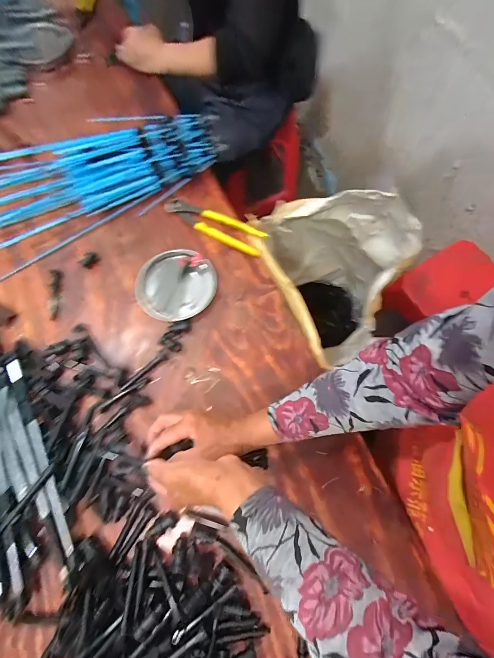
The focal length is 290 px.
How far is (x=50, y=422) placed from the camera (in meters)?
0.461

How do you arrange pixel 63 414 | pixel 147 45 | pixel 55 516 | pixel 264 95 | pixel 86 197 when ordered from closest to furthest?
pixel 55 516 → pixel 63 414 → pixel 86 197 → pixel 147 45 → pixel 264 95

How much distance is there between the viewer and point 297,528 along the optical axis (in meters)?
0.274

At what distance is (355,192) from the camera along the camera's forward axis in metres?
0.589

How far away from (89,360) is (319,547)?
1.424 ft

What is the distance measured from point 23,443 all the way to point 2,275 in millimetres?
313

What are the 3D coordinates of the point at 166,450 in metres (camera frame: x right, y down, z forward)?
(-0.107, 0.161, 0.384)

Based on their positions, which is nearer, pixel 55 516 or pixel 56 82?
pixel 55 516

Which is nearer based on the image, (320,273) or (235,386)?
(235,386)

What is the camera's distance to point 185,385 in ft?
1.609

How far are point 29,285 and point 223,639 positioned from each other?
0.629 m

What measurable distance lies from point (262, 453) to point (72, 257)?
1.600 feet

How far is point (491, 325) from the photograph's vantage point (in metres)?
0.215

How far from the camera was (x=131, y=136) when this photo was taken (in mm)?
545

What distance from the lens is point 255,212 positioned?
1.389m

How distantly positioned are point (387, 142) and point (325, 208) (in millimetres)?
737

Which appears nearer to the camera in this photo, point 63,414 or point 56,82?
point 63,414

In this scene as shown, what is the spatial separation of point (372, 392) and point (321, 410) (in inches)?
2.34

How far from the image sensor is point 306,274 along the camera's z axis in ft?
2.983

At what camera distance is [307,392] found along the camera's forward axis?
1.172 feet

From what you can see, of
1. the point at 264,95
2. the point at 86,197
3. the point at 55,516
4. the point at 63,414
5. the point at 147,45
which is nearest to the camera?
the point at 55,516

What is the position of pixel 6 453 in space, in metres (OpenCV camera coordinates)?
(-0.358, 0.185, 0.431)

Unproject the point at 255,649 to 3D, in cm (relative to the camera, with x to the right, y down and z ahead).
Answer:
(1.1, 43.8, 39.7)
